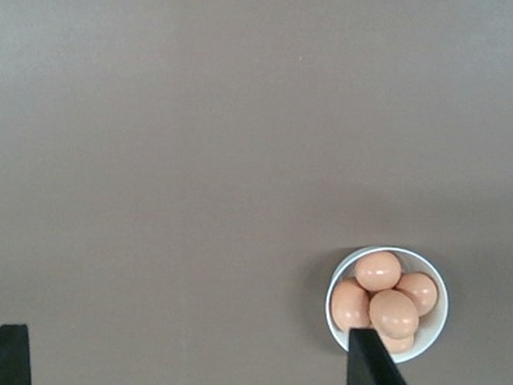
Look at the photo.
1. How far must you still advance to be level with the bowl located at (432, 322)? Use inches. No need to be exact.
roughly 14 in
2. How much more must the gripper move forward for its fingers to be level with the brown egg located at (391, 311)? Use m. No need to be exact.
roughly 0.32 m
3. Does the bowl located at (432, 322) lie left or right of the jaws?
right
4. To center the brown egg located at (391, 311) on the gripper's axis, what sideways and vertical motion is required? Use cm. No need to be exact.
16 cm to the right; 14 cm down
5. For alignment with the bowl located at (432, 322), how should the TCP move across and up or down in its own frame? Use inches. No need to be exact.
8 in to the right; 6 in down
